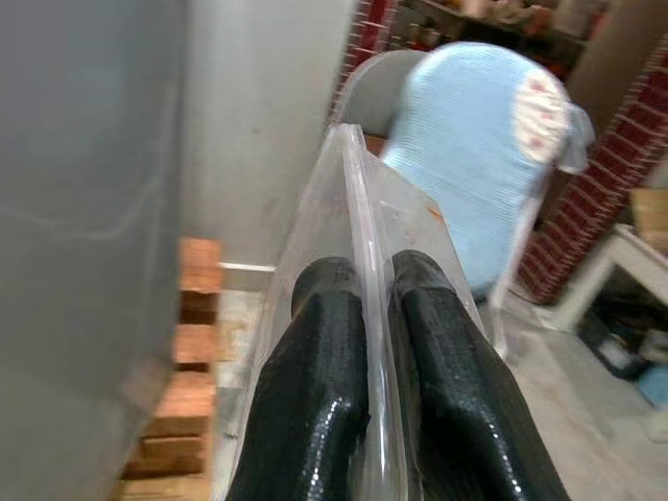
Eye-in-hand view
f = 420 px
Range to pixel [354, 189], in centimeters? 11 cm.
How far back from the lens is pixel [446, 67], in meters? 0.74 m.
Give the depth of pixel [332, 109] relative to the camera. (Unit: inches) 37 in.
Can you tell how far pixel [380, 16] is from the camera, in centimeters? 83 cm.
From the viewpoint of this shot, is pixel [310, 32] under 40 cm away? No.
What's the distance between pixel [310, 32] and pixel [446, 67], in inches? 12 in.
